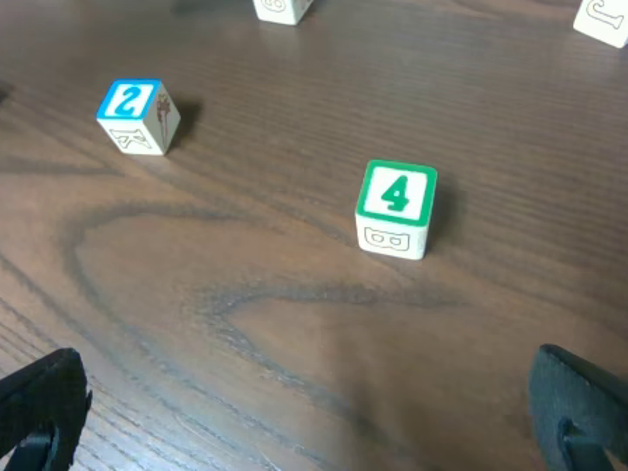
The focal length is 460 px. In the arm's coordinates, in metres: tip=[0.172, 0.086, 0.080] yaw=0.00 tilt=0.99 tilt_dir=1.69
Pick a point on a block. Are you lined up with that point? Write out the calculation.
Block: pixel (393, 216)
Where the gripper would land if it went straight down: (342, 435)
Error right in the image ≈ 0.026 m
Error up in the image ≈ 0.077 m
Image right, in the arm's axes = (cos(yaw), sin(yaw)) = (cos(0.00), sin(0.00)) = (1.000, 0.000)
Image up, in the arm's axes = (-sin(yaw), cos(yaw)) = (0.000, 1.000)
Move = error right × image right + error up × image up = 0.026 × (1.000, 0.000) + 0.077 × (0.000, 1.000) = (0.026, 0.077) m
Goal = tip + move = (0.172, 0.086) + (0.026, 0.077) = (0.198, 0.163) m
Length of the move = √(0.026² + 0.077²) = 0.081 m
Lined up (within 0.02 m)? 0.081 ≥ 0.02, so no
